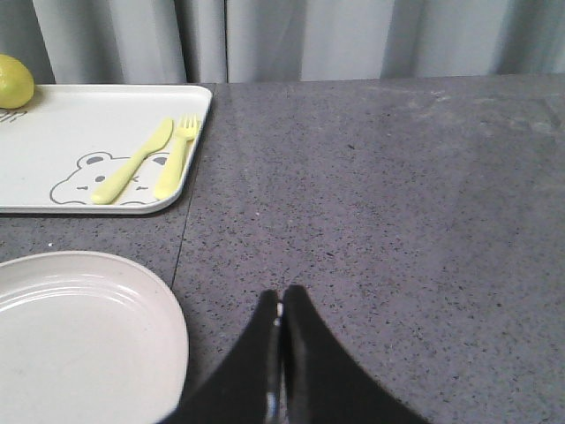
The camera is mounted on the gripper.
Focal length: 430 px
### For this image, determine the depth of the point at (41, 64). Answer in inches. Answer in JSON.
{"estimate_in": 25.5}

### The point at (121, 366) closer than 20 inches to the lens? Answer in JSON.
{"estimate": true}

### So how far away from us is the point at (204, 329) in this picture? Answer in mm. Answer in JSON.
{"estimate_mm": 302}

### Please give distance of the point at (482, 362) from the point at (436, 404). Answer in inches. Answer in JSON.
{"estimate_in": 1.8}

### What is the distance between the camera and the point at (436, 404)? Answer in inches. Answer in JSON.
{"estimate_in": 10.1}

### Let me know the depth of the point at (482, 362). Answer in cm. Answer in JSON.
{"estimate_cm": 27.8}

